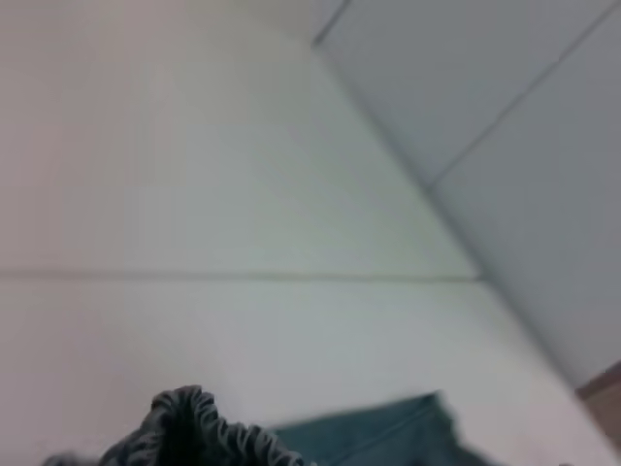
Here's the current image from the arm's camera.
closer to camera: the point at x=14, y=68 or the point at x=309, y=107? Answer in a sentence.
The point at x=14, y=68 is in front.
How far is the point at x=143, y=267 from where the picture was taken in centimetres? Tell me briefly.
Close to 45.5 cm.
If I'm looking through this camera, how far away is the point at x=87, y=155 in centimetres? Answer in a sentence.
That's 50.5 cm.
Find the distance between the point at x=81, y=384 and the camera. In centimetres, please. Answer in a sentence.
The point at x=81, y=384 sits about 35.7 cm away.
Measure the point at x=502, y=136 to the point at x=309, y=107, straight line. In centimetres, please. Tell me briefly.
Close to 30.5 cm.
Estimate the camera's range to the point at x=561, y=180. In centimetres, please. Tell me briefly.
About 86.8 cm.
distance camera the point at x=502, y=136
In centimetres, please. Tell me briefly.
Close to 92.9 cm.
